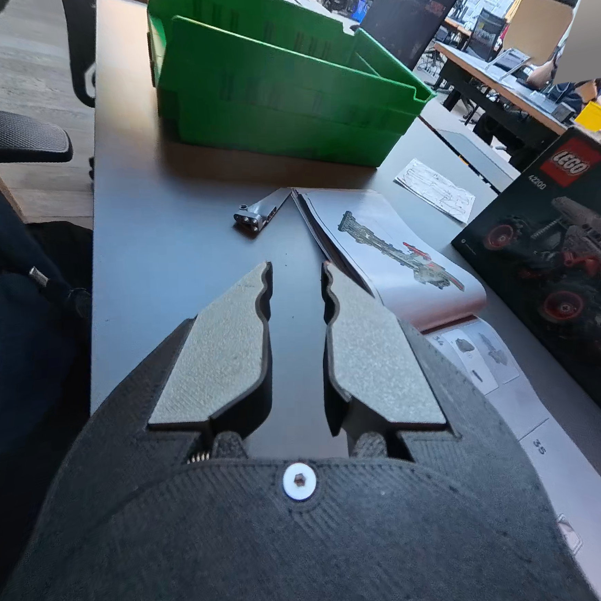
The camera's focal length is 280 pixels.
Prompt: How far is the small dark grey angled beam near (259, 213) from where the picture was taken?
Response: Approximately 9.8 inches

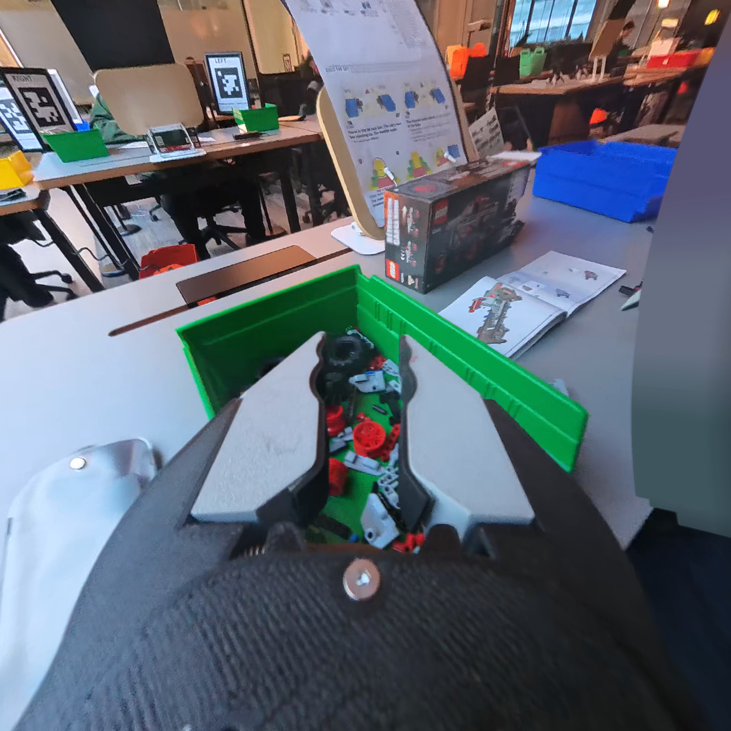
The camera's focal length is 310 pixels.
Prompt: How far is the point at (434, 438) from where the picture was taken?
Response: Approximately 3.2 inches

